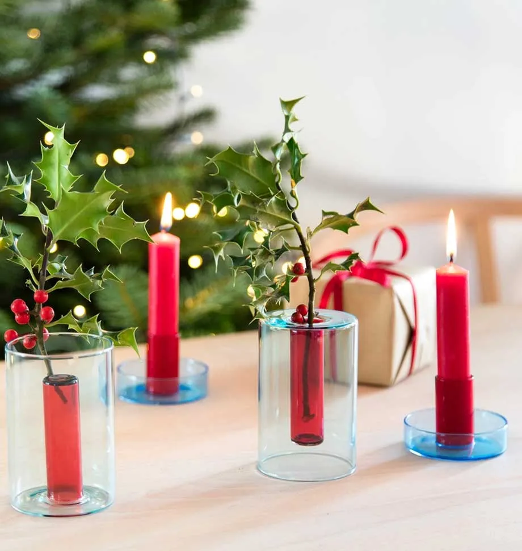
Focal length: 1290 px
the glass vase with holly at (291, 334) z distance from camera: 41.3 inches.
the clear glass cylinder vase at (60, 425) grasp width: 3.2 inches.
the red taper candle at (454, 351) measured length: 8.0 inches.
